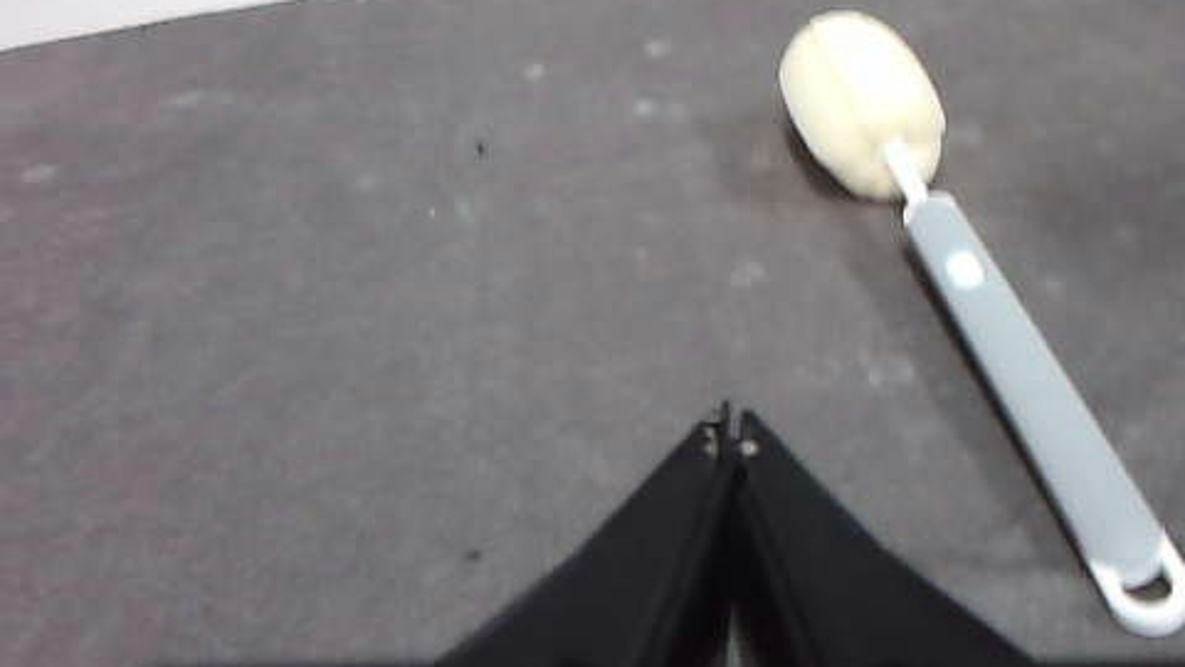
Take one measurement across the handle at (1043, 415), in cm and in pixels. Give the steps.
Physical size: about 1.9 cm
Edges: (1015, 432), (1079, 395)
Size in the image = sqrt((1079 - 1015)^2 + (432 - 395)^2) = 74 px
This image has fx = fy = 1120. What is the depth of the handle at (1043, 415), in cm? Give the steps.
Depth = focal length * physical size / size in the image = 1120 * 1.9 / 74 = 28.8 cm
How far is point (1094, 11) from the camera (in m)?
0.562
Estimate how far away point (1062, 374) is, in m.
0.306
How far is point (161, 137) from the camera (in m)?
0.559
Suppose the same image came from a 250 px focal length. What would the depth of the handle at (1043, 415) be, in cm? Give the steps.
Depth = focal length * physical size / size in the image = 250 * 1.9 / 74 = 6.4 cm
